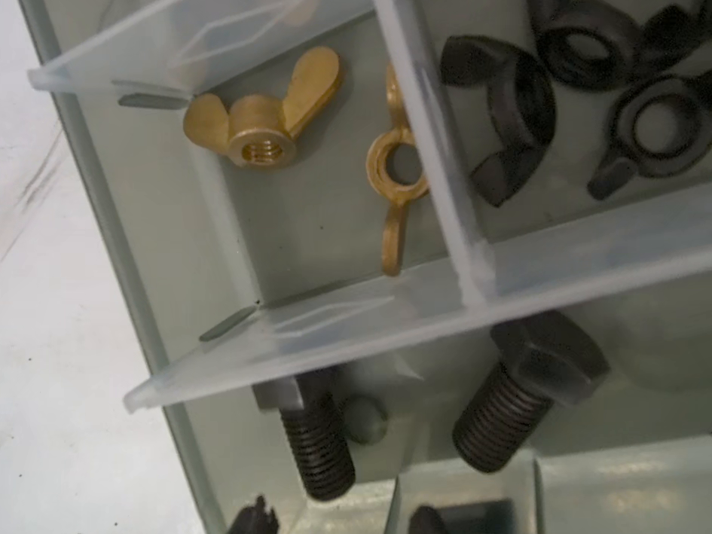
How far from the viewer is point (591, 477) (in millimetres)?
137

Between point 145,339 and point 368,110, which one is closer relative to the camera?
point 145,339

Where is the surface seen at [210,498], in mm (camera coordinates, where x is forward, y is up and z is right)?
(118, -50, -34)

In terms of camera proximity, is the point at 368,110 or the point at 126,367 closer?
the point at 368,110

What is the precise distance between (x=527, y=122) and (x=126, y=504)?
18.8cm

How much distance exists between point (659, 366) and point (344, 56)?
0.108 meters

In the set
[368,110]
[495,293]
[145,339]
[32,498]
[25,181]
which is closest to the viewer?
[495,293]

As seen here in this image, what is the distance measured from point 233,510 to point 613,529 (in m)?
0.088

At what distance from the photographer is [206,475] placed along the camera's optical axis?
119 mm

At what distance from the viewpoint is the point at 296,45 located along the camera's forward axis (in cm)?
13.3

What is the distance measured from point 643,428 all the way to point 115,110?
0.151 meters

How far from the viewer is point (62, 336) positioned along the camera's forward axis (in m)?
0.185

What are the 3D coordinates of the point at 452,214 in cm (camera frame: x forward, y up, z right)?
(8.0, 0.8, 1.5)

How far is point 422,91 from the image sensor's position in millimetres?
78

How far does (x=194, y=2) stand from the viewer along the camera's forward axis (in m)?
0.088

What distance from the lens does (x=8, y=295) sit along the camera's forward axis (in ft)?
0.616

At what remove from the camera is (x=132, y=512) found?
0.193 m

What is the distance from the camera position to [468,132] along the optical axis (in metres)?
0.128

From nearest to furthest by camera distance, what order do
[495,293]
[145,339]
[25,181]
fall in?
[495,293] → [145,339] → [25,181]

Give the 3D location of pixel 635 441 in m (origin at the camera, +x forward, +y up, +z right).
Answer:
(0.136, -0.042, 0.072)

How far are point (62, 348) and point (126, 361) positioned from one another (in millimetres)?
28

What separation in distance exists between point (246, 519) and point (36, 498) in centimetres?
17.1
